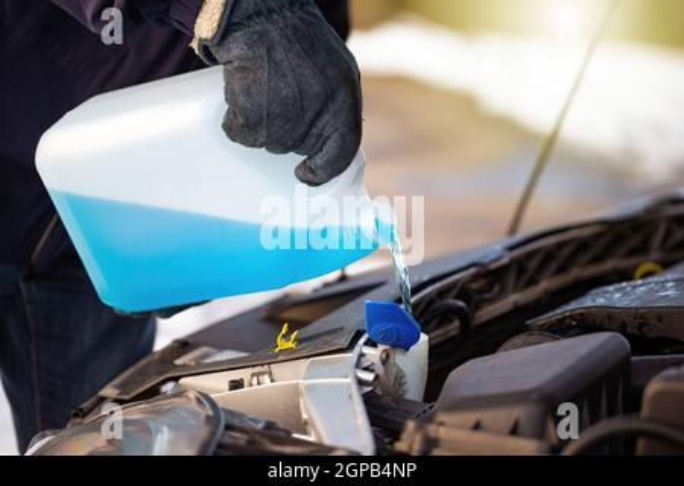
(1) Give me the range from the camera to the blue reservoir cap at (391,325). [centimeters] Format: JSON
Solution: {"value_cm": 115.4}
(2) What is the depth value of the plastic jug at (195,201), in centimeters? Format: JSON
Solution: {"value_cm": 121.6}
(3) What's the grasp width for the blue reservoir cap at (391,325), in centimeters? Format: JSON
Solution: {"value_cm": 5.0}
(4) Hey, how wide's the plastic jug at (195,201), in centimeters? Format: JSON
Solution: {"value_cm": 22.0}
